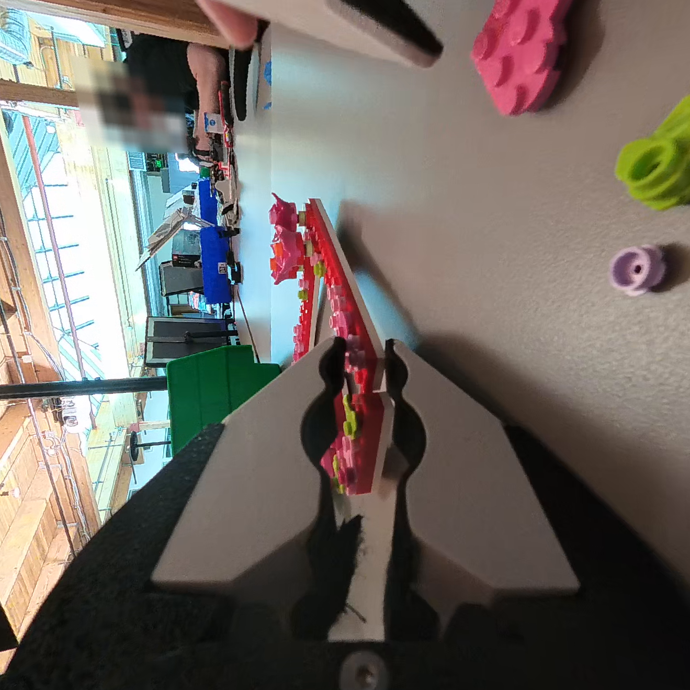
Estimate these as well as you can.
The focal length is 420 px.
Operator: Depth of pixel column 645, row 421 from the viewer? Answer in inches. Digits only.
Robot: 2.6
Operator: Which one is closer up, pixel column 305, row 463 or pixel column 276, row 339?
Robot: pixel column 305, row 463
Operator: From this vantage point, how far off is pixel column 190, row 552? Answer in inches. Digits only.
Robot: 2.6
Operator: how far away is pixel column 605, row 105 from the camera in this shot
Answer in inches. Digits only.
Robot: 3.0
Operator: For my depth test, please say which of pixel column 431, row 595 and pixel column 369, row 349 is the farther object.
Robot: pixel column 369, row 349
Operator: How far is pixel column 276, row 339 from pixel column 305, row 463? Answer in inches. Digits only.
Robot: 14.5
